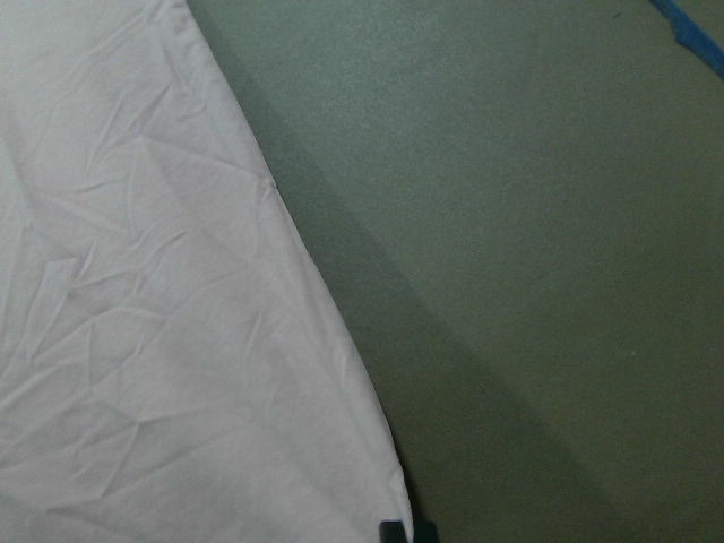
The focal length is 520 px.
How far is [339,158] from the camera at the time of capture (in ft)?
0.712

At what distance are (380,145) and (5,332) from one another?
0.604 feet

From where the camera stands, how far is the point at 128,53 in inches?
9.97

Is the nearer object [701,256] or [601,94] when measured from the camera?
[701,256]

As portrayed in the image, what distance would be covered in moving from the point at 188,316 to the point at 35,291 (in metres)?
0.077

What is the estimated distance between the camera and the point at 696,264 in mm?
179

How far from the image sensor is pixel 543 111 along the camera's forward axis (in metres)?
0.203

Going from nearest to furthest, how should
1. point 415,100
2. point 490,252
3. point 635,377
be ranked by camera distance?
point 635,377
point 490,252
point 415,100

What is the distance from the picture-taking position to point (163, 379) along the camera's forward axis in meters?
0.211

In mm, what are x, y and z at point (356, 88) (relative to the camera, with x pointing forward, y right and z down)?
(223, -3, -77)

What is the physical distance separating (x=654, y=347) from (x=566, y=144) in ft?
0.263

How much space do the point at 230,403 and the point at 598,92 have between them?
0.186m

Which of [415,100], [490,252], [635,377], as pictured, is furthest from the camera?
[415,100]

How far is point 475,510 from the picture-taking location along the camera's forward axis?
0.176 meters

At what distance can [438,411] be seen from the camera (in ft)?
0.609

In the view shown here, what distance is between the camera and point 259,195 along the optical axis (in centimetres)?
22.0

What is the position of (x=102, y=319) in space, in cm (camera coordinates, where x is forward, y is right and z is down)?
(22.2, -11.1, 2.1)

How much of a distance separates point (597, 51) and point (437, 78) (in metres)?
0.063

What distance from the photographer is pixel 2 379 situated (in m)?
0.226

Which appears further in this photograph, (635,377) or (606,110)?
(606,110)

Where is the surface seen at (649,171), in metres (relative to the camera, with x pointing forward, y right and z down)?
(0.189, 0.104, -0.036)

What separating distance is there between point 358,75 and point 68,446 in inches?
7.69
